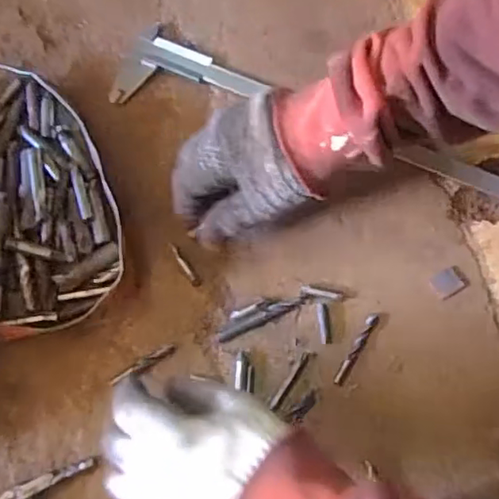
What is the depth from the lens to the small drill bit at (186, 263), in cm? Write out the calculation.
Edge pixels: (170, 245), (198, 286)
Actual span across the view ≈ 4.5 cm
Apparent span = √((198 − 170)² + (286 − 245)²) = 50 px
Focal length ≈ 560 px
Distance from the camera = focal length × actual span ÷ apparent span = 560 × 4.5 ÷ 50 = 50.4 cm
